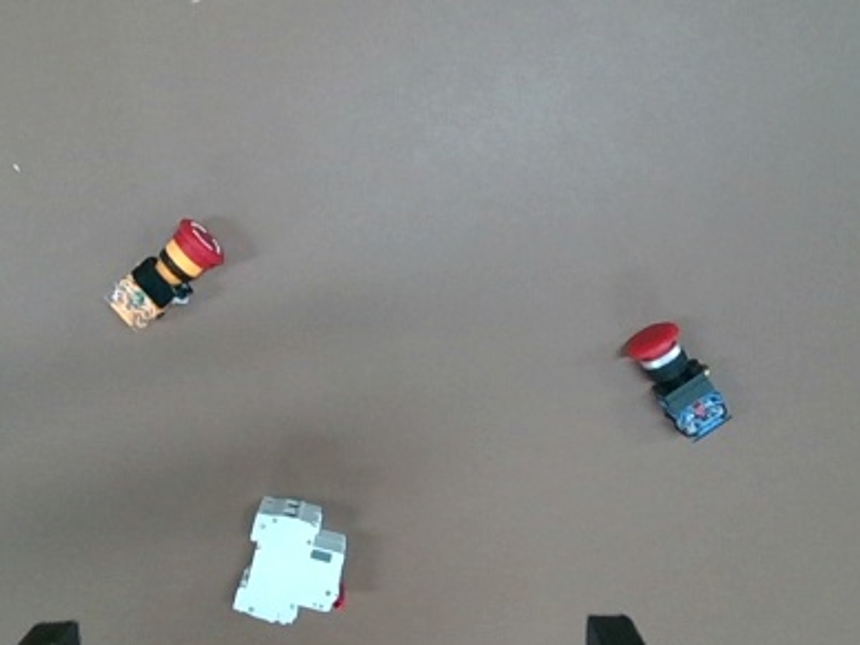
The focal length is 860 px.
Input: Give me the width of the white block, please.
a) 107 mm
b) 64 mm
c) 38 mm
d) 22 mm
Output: b
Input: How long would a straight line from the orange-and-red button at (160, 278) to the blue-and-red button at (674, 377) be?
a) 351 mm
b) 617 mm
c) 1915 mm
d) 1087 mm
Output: a
